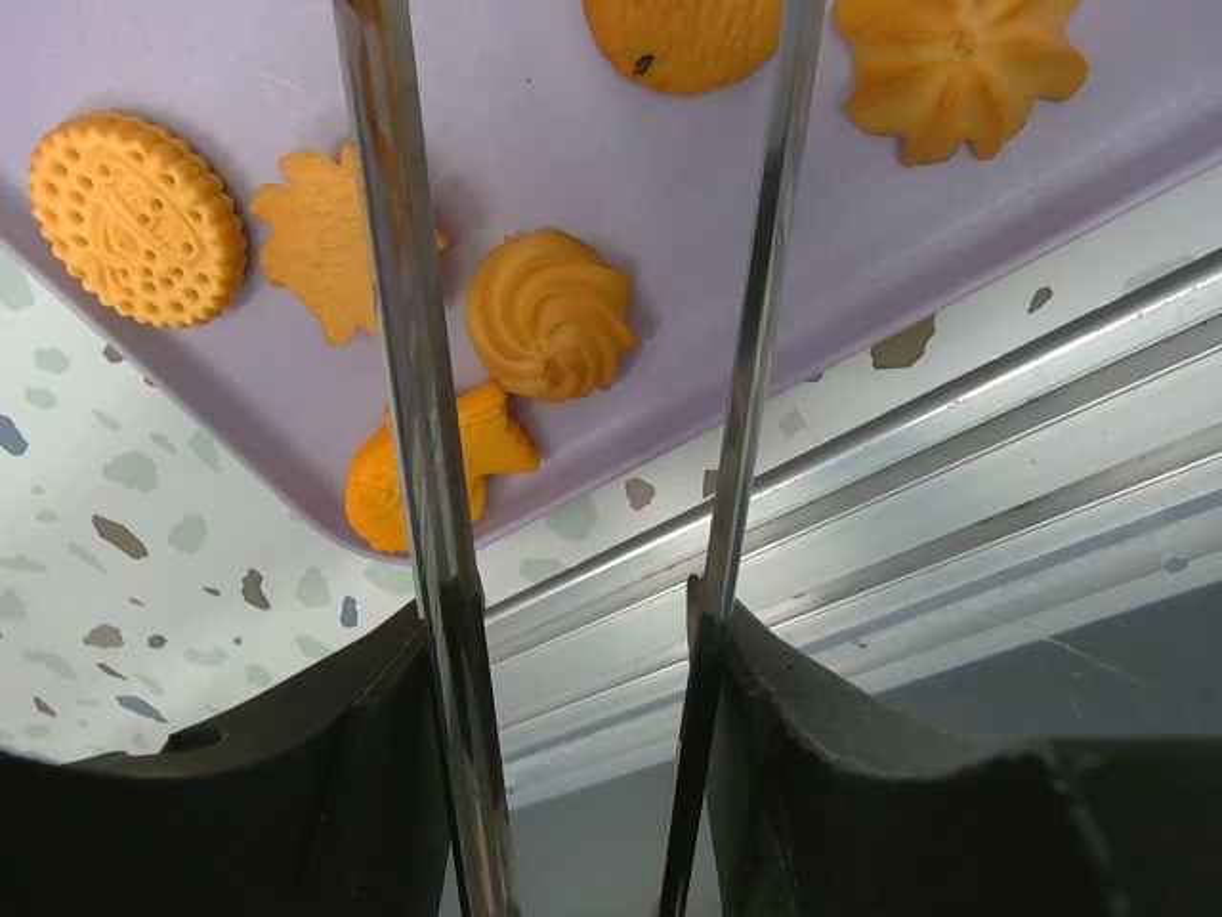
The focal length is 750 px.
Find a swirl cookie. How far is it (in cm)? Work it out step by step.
Pixel: (548, 333)
Edge pixels: (539, 232), (562, 401)
Span in pixels = √((562 - 539)² + (401 - 232)²) = 171 px
True span ≈ 3.9 cm
Depth = focal length × true span / span in pixels = 750 × 3.9 / 171 = 17.1 cm
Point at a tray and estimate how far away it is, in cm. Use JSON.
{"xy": [541, 138], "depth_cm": 15.6}
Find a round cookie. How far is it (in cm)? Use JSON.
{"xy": [138, 218], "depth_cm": 16.7}
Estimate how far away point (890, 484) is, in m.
0.197
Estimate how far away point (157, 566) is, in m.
0.256
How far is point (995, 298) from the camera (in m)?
0.166
